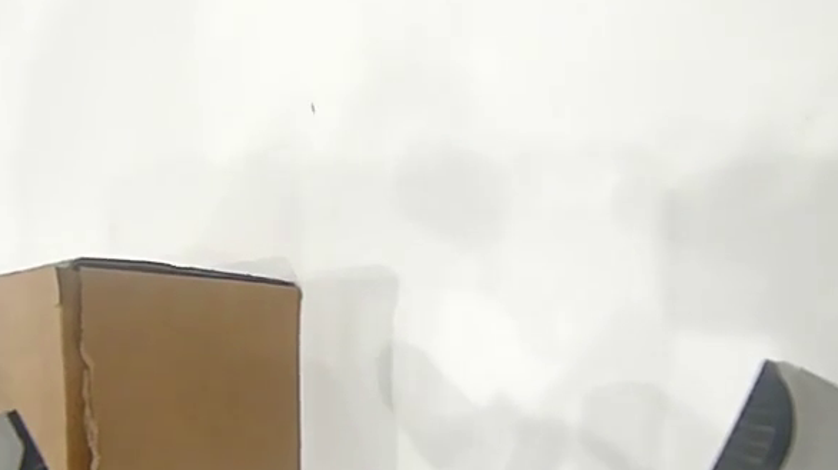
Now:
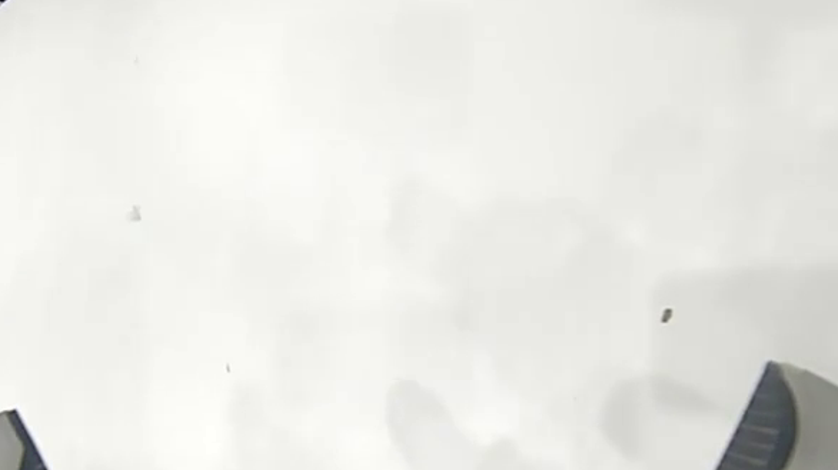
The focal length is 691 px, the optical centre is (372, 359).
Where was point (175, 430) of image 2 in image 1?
[238, 186]
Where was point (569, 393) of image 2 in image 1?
[797, 104]
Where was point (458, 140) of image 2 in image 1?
out of view
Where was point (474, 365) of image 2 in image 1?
[658, 74]
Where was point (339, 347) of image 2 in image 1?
[465, 67]
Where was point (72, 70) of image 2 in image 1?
out of view
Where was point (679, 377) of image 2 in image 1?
out of view
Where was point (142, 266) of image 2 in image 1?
out of view
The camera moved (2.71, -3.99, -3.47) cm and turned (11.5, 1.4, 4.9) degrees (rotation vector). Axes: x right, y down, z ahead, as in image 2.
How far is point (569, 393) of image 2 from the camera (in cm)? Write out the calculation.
Same point in image 1: (797, 104)
Lens distortion: small
Corrected for the turn = (797, 104) rotated by (-11.5, -1.4, -4.9) degrees = (736, 223)
Shift in y = 223 - 393 = -170 px
Pixels from centre = 223 - 359 = -136 px
Depth = (focal length · move down - pixels from centre · move ahead) / shift = (691 · (-3.99) - (-136) · (-3.47)) / (-170) = (-2757.09 - 471.92) / (-170) = -3229.01 / (-170) = 19.0 cm
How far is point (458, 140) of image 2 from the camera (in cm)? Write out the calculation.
Same point in image 1: out of view, so can't triangulate
Estimated depth ≈ 21.9 cm
